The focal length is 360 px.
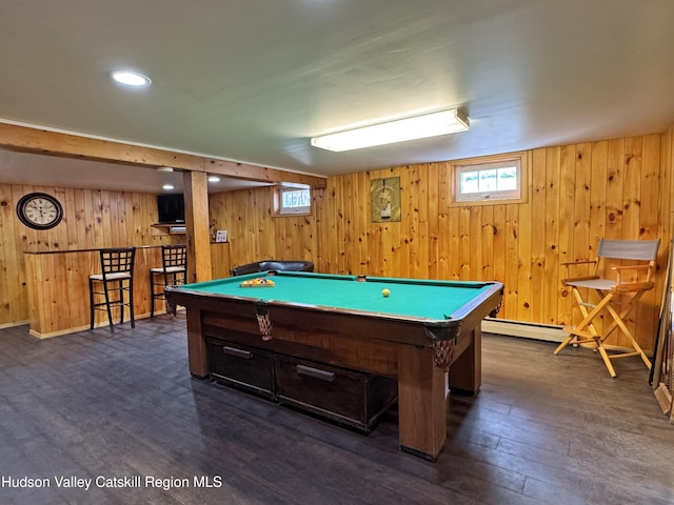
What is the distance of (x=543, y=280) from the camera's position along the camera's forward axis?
407cm

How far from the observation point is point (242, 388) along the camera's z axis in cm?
291

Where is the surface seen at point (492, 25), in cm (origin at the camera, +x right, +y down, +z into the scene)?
(66, -97, 153)

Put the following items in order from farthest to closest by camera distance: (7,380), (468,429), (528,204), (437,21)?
(528,204) → (7,380) → (468,429) → (437,21)

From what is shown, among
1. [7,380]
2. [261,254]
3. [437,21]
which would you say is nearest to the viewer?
[437,21]

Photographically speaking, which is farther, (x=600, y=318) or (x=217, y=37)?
(x=600, y=318)

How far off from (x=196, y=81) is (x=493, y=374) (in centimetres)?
319

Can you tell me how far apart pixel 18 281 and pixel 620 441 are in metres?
7.55

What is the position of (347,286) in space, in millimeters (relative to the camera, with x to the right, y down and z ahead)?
(88, 300, 3137)

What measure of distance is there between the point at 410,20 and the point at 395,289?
6.36ft

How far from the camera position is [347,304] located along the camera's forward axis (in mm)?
2375

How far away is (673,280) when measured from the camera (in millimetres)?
2766

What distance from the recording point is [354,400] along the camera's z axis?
2307mm

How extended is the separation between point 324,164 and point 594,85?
305 cm

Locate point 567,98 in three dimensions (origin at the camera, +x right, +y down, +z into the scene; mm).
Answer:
(1551, -1040, 2412)

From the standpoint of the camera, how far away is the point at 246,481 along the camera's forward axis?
186 centimetres

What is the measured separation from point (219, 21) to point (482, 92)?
5.37ft

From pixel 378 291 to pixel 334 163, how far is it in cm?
233

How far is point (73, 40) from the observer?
154cm

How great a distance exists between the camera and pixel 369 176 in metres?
5.24

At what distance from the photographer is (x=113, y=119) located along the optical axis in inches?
104

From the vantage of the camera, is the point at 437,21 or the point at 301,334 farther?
the point at 301,334
